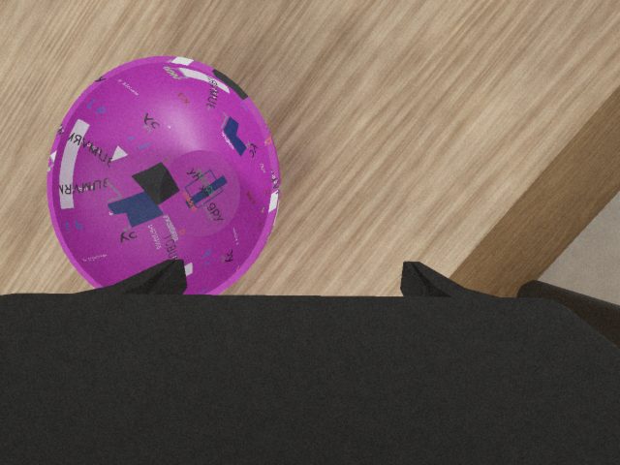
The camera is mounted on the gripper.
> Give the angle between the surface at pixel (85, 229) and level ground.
66 degrees
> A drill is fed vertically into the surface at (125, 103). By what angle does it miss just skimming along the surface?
28 degrees
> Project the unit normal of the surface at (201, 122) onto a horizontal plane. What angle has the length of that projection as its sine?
40 degrees
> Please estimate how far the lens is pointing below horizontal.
80 degrees
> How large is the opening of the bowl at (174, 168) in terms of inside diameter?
15 centimeters
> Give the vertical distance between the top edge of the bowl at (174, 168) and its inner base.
5 centimeters
